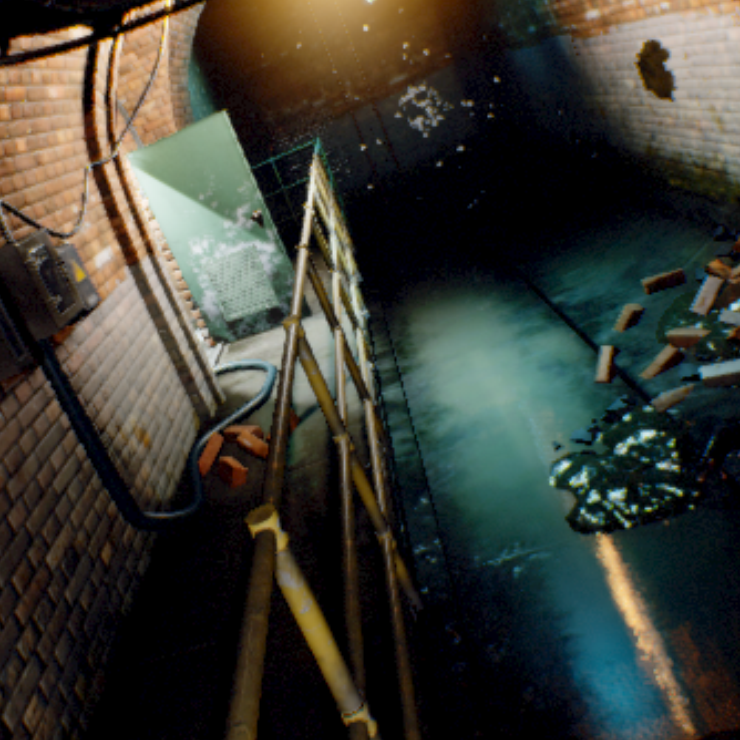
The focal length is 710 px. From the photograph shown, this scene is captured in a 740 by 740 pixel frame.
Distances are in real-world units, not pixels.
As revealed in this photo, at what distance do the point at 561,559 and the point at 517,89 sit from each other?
29.2 ft

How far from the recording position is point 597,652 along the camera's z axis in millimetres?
3830

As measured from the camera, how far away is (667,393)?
5.17 metres

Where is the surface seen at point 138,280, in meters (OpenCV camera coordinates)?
(-1.72, -0.67, 5.00)

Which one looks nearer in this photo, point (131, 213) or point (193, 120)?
point (131, 213)

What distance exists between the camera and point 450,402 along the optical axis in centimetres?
657

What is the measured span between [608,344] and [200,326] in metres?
3.76

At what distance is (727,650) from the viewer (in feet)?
11.9

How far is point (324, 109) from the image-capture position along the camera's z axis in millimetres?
12628

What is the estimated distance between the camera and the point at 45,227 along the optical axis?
361 cm

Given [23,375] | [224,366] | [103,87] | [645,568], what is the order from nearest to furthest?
[23,375], [645,568], [103,87], [224,366]

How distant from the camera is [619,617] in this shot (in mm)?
3973

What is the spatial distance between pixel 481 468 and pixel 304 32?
9628mm

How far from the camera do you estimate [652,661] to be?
370 centimetres

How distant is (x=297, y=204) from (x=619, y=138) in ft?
21.6

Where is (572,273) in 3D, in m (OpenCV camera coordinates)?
(2.07, -1.06, 7.83)

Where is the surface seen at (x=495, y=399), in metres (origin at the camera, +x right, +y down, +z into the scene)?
(1.01, 0.22, 6.34)

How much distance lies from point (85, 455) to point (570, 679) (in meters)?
2.59

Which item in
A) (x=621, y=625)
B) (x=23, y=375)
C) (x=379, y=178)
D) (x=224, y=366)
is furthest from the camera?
(x=379, y=178)

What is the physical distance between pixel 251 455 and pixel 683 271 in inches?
165

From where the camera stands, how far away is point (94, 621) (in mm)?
3216

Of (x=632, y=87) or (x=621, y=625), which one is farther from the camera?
(x=632, y=87)

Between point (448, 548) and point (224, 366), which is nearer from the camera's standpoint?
point (448, 548)
